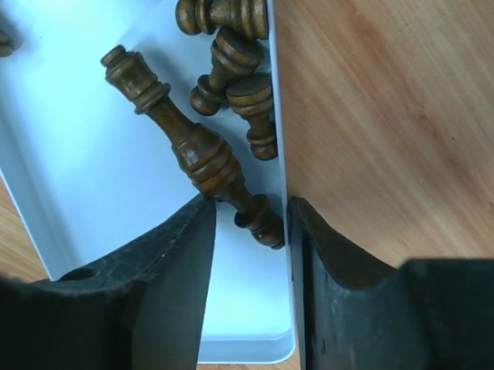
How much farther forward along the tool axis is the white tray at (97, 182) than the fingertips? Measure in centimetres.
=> 0.6 cm.
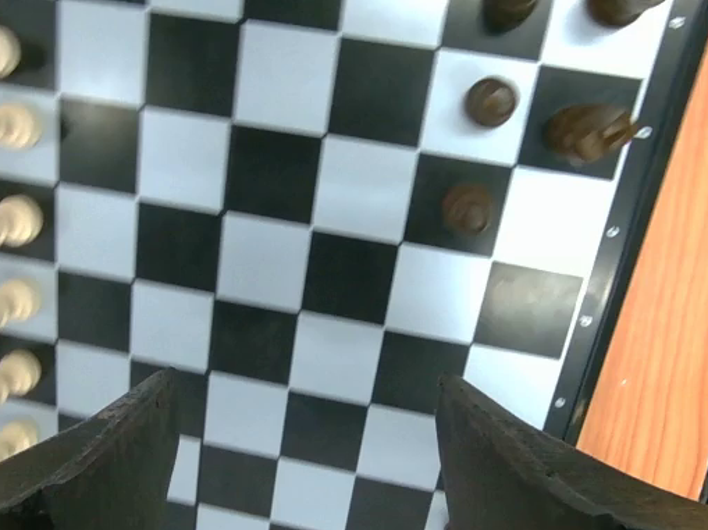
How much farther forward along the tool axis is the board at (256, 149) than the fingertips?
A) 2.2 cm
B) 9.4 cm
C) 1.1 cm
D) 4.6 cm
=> B) 9.4 cm
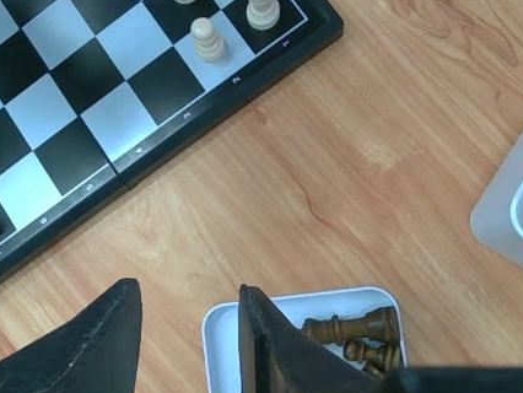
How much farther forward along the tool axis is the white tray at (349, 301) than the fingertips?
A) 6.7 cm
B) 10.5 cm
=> A) 6.7 cm
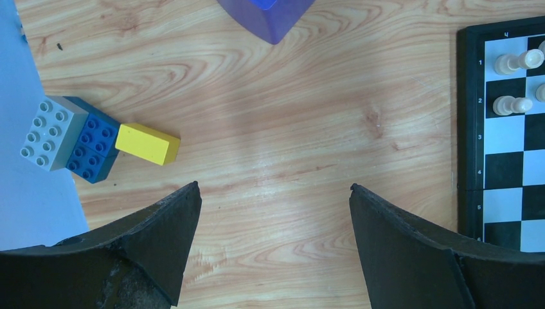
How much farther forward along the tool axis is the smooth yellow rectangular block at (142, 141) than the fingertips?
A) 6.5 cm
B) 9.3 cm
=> B) 9.3 cm
